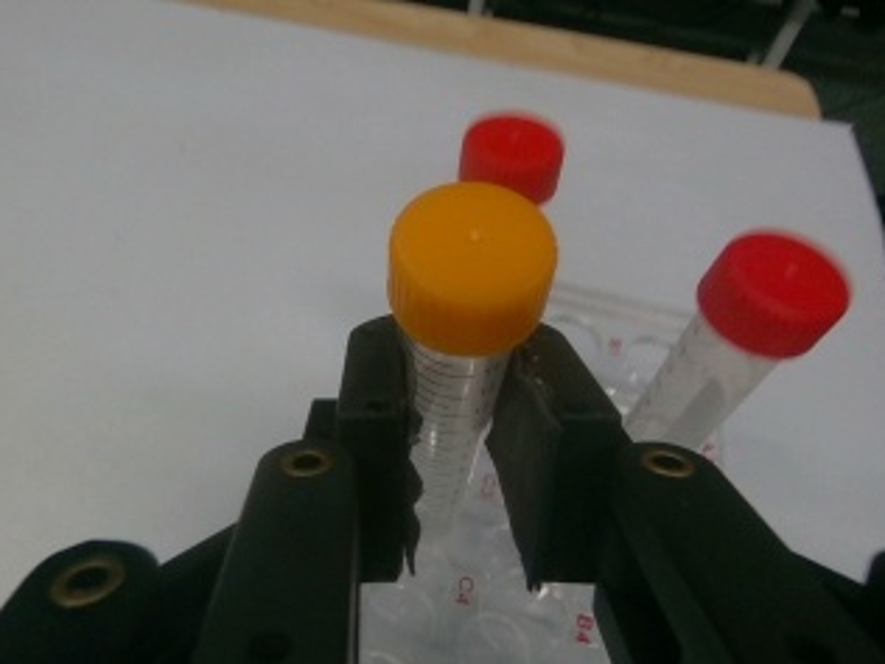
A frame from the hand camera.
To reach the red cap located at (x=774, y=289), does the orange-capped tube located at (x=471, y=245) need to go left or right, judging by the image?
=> right
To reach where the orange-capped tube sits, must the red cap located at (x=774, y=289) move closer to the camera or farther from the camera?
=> closer
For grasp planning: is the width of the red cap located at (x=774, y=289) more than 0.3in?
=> Yes
